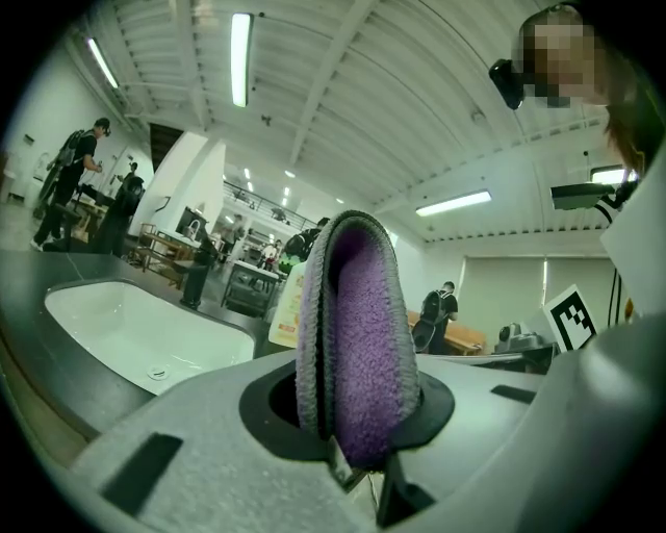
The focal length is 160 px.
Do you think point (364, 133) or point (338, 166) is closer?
point (364, 133)

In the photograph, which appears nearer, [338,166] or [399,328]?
[399,328]

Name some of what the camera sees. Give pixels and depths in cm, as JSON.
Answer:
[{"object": "bottle", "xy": [285, 305], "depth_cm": 38.5}, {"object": "cloth", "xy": [354, 334], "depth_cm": 9.2}]

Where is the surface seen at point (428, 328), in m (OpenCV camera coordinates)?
(1.280, 0.884, 2.009)

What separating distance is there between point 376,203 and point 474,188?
193.5 centimetres

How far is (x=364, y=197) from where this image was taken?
322.5 cm

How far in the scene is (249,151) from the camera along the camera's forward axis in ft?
7.25

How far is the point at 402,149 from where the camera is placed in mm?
1749

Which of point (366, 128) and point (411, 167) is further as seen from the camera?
point (411, 167)

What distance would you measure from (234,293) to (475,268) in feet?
15.85

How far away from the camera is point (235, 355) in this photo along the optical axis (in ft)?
0.88

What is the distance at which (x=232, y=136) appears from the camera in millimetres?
2019

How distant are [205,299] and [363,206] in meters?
3.45

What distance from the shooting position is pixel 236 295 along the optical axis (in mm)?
2292

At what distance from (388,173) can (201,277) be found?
2.76 m

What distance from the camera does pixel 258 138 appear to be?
220.9 centimetres

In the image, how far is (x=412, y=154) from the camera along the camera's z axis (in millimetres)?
1763

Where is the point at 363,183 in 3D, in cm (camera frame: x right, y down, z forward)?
(47.1, -159.7, 279.6)
